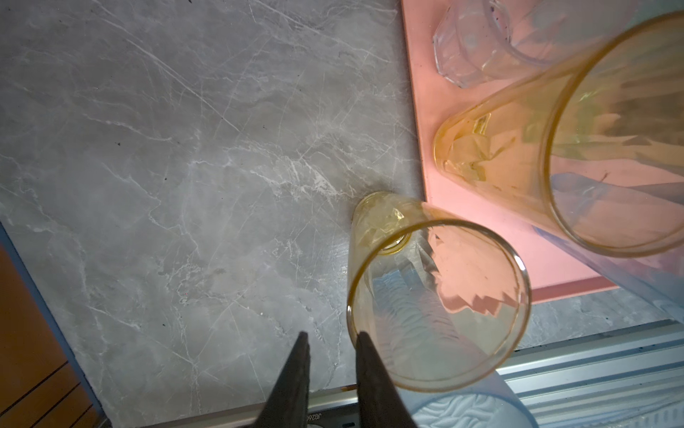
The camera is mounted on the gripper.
the tall yellow translucent tumbler at (538, 158) lateral offset relative to the gripper ... right by 7.8 centimeters
measured fingertip distance to the salmon-pink rectangular plastic tray at (561, 278) ... 28.6 centimeters
the tall yellow translucent tumbler at (538, 158) ahead of fingertips along the tool axis ... 2.8 centimeters
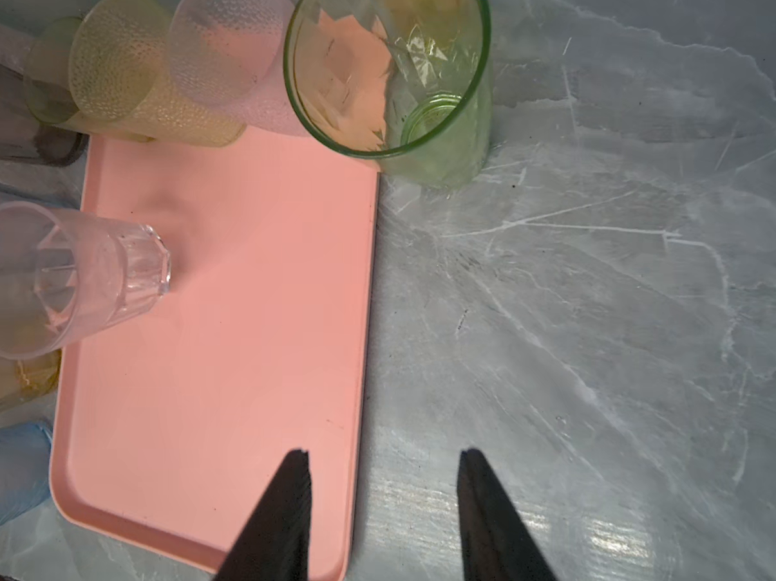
the tray at (223, 380) lateral offset relative to the gripper ... left by 13.1 centimeters
the tray at (223, 380) ahead of fingertips along the tool axis ... 18.3 centimeters
